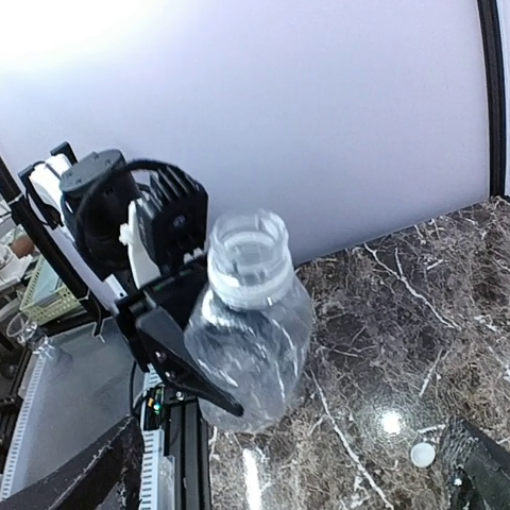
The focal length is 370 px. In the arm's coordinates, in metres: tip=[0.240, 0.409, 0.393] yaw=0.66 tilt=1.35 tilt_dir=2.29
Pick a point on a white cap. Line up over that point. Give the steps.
White cap: at (422, 454)
Spot straight below the gripper: below the picture
Gap right in the picture: about 0.075 m
Gap up in the picture: about 0.116 m
Picture right, in the arm's axes = (cos(yaw), sin(yaw)) = (cos(0.66), sin(0.66)) = (0.790, 0.613)
Picture up, in the arm's axes = (-sin(yaw), cos(yaw)) = (-0.613, 0.790)
Move = gap right * picture right + gap up * picture up = 0.075 * (0.790, 0.613) + 0.116 * (-0.613, 0.790) = (-0.012, 0.138) m
New position = tip + move = (0.240, 0.409) + (-0.012, 0.138) = (0.228, 0.547) m
Length of the move = sqrt((-0.012)^2 + 0.138^2) = 0.139 m
Lined up before the move (within 0.02 m)? 0.139 >= 0.02, so no
